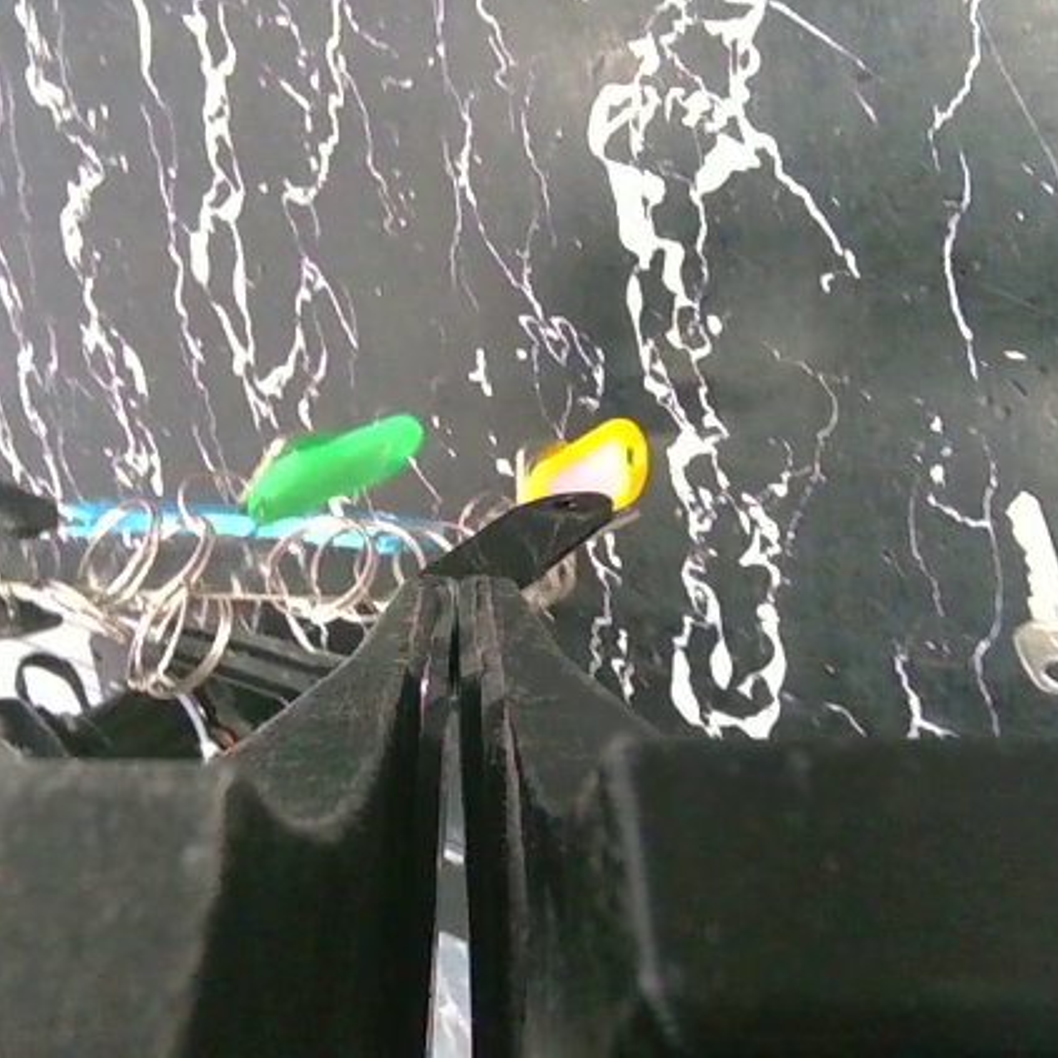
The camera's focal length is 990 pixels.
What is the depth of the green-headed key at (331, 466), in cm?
21.3
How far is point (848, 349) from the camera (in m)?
0.261
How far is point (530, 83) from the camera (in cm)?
30.0
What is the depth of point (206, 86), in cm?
39.4
